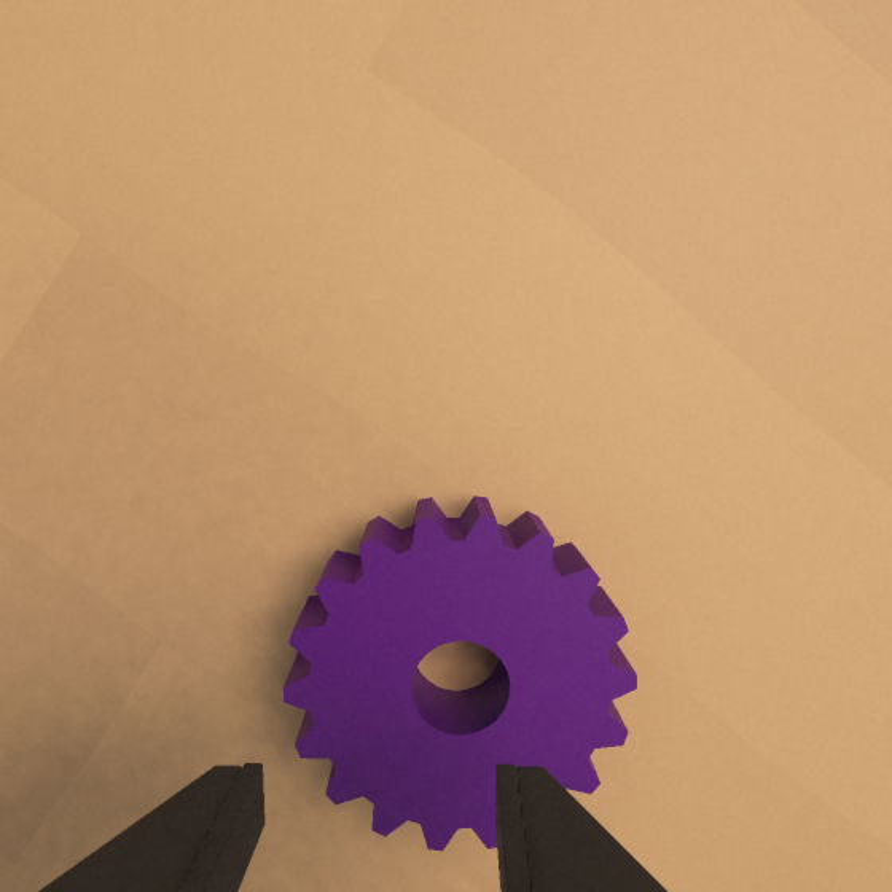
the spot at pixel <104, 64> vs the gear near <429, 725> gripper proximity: The gear near <429, 725>
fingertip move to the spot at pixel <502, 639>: 1.7 cm right; 1.0 cm up; 2.5 cm forward
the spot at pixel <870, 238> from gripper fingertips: 11.8 cm
